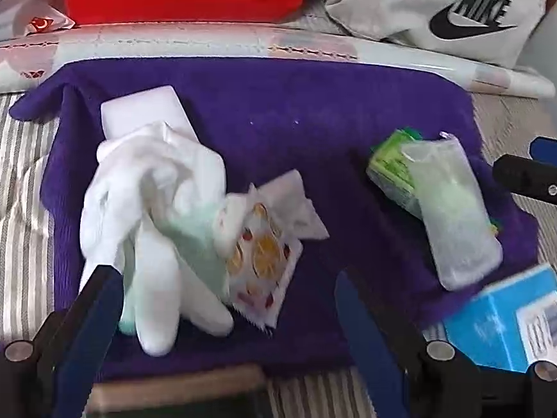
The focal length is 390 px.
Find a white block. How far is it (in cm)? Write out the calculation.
Location: (143, 111)
Opposite edges: (100, 112), (186, 114)
Size in pixels = √((186 − 100)² + (114 − 112)²) = 86 px
True size ≈ 5.4 cm
Distance = focal length × true size ÷ size in pixels = 390 × 5.4 ÷ 86 = 24.5 cm
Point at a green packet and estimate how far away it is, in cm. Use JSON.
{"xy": [393, 162], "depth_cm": 26.6}
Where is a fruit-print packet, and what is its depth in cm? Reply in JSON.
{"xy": [259, 259], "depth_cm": 20.8}
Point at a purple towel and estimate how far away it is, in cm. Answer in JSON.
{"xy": [275, 117], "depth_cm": 30.4}
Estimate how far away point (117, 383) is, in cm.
14.1
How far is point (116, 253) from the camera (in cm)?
17.0
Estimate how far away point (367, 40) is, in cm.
34.4
